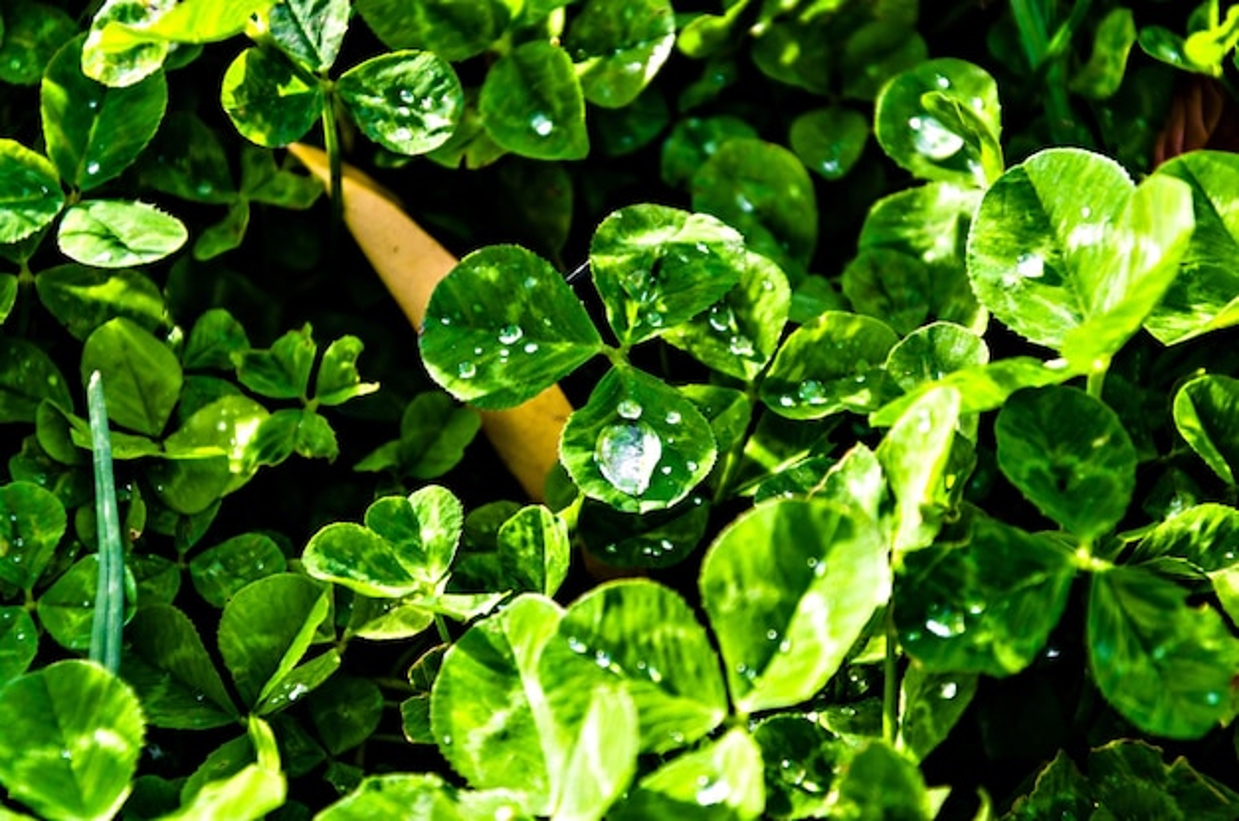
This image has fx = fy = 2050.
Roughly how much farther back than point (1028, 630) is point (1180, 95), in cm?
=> 7 cm more distance.
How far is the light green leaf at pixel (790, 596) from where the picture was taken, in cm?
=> It's roughly 18 cm from the lens.
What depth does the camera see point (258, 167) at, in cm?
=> 25 cm.
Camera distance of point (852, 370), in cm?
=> 23 cm, roughly.
